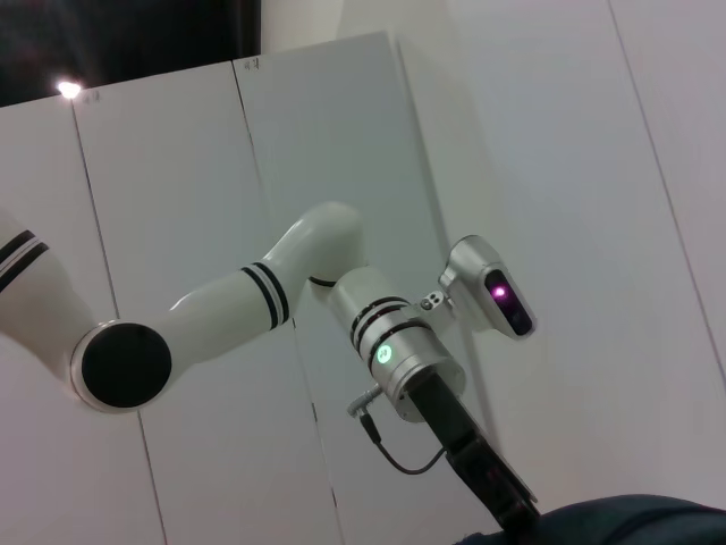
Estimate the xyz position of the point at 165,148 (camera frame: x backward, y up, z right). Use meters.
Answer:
(-1.499, 0.276, -0.447)

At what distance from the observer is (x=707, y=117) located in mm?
640

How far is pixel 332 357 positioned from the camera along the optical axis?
1.489m

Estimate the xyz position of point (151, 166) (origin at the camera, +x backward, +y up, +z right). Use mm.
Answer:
(-1494, 236, -475)

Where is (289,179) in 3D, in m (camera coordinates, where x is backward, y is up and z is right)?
(-1.513, 0.210, -0.179)

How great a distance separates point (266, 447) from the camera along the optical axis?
1479 millimetres

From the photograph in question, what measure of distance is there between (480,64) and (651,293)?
0.499m

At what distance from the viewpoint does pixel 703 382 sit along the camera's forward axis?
0.726 metres

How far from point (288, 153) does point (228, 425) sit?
1.980ft

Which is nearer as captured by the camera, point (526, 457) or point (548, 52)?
point (548, 52)

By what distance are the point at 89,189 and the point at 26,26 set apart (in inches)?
132.59

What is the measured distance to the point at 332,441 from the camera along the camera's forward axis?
4.861ft

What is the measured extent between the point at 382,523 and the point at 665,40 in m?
1.142

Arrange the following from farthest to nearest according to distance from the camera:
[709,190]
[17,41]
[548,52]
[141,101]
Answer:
[17,41] > [141,101] > [548,52] > [709,190]

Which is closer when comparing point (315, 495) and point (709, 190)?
point (709, 190)

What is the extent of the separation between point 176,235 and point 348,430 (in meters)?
0.562

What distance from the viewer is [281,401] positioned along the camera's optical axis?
148.1 centimetres

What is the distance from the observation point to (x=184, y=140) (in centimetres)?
150.3

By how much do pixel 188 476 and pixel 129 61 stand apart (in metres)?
3.758

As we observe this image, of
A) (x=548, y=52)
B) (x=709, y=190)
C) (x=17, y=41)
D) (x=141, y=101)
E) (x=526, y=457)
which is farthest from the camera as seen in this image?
(x=17, y=41)

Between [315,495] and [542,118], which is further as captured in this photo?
[315,495]

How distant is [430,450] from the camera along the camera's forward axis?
1.482 meters

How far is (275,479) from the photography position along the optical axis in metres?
1.481
